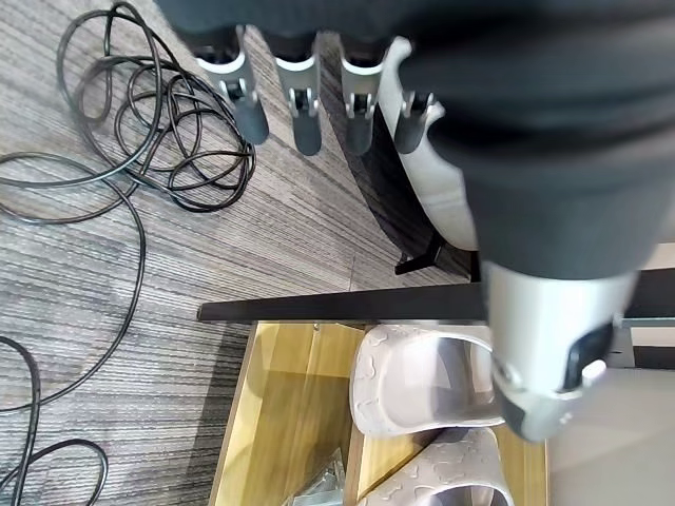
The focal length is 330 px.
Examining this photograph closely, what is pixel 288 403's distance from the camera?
15.56 inches

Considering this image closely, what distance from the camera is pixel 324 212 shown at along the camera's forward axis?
24.31 inches

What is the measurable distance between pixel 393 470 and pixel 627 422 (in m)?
0.27

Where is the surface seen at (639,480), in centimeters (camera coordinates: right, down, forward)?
(29.4, 20.8, 32.2)

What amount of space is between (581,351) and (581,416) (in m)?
0.37

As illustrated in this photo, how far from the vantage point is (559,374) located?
0.09m

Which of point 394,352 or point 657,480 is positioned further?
point 657,480

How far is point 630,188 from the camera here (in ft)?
0.17

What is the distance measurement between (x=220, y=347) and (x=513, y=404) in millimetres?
402

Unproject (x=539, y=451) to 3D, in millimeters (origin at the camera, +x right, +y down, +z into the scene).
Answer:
(213, 197, 359)

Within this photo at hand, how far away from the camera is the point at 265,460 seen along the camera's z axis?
365mm

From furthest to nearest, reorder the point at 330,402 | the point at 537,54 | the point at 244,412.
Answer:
1. the point at 330,402
2. the point at 244,412
3. the point at 537,54

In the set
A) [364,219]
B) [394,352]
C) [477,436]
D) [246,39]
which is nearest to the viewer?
[394,352]

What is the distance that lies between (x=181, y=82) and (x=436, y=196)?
435mm

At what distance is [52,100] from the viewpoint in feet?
1.12

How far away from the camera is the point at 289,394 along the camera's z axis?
398 millimetres

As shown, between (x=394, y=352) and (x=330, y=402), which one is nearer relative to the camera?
(x=394, y=352)

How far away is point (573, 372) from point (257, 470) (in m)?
0.36

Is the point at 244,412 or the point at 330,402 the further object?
the point at 330,402

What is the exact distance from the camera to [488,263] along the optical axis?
0.265ft

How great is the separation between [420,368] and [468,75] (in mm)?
252

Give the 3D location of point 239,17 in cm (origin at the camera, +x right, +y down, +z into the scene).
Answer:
(-2.2, -5.3, 6.8)

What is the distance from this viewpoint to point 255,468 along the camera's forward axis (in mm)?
357
